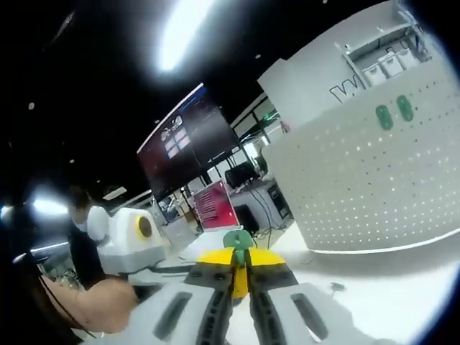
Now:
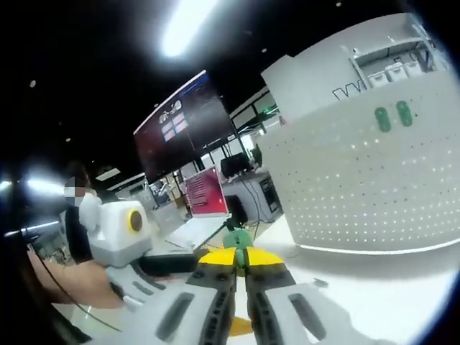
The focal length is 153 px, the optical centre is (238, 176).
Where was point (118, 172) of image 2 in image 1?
[125, 190]
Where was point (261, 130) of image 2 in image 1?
[263, 137]
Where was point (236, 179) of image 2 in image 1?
[244, 189]
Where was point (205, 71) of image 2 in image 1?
[202, 84]
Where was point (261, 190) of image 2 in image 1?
[269, 197]
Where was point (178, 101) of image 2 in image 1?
[179, 117]
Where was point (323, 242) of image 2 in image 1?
[337, 245]
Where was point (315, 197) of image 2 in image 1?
[325, 201]
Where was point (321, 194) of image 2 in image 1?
[331, 198]
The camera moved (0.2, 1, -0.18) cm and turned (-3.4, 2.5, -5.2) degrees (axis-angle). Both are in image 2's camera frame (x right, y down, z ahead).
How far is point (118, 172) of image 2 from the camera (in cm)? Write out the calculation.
In image 1: (125, 190)
Lens distortion: too large to triangulate
Estimated depth ≈ 484.5 cm
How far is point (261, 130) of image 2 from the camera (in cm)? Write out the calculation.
In image 1: (263, 137)
Lens distortion: small
Without the rotation = (263, 137) rotated by (3.4, -2.5, 5.2) degrees = (260, 130)
Parallax in x = 260 - 261 = -1 px, too small to triangulate
Estimated depth ≈ 417.1 cm
